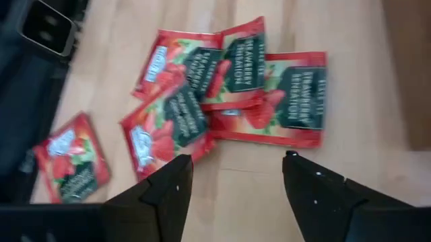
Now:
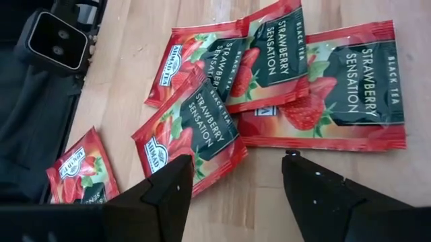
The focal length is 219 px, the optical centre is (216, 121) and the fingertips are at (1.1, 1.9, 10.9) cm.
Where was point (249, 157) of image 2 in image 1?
[216, 146]
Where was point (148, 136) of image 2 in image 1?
[134, 124]
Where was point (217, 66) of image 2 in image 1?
[196, 71]
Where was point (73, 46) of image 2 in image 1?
[60, 31]
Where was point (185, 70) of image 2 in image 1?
[168, 71]
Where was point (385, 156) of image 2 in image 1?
[310, 150]
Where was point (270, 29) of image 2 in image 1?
[240, 45]
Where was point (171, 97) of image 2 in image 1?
[155, 92]
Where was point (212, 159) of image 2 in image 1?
[187, 146]
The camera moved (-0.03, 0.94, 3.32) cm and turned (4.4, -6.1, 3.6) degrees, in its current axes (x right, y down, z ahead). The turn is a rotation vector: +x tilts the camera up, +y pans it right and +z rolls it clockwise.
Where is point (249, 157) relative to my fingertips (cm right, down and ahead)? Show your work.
Match in image 1: (216, 146)
Lens distortion: small
Corrected for the turn = (216, 146) rotated by (-4.4, 6.1, -3.6) degrees = (242, 163)
Disparity in x = 242 - 249 = -7 px, too small to triangulate
Estimated depth ≈ 12.2 cm
Right of the camera = (x - centre x) * depth / focal length = (249 - 216) * 12.2 / 219 = 1.8 cm
Down from the camera = (y - centre y) * depth / focal length = (157 - 121) * 12.2 / 219 = 2.0 cm
Offset = (right, down, depth) - fingertips = (1.8, 2.0, 12.2) - (1.1, 1.9, 10.9) = (0.7, 0.1, 1.3) cm
If I closed now, would that point be between the fingertips? maybe
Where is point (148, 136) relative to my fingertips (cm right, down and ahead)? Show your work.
Match in image 1: (134, 124)
Lens distortion: small
Corrected for the turn = (134, 124) rotated by (-4.4, 6.1, -3.6) degrees = (160, 145)
Disparity in x = 160 - 148 = 12 px
Pixels from centre = 160 - 216 = -56 px
Depth = (focal length * move right - pixels from centre * move ahead) / disparity = (219 * (-0.03) - (-56) * 3.32) / 12 = (-6.57 - (-185.92)) / 12 = 179.35 / 12 = 14.9 cm
Right of the camera = (x - centre x) * depth / focal length = (148 - 216) * 14.9 / 219 = -4.6 cm
Down from the camera = (y - centre y) * depth / focal length = (136 - 121) * 14.9 / 219 = 1.0 cm
Offset = (right, down, depth) - fingertips = (-4.6, 1.0, 14.9) - (1.1, 1.9, 10.9) = (-5.7, -0.9, 4.0) cm
If I closed now, would that point be between the fingertips? no
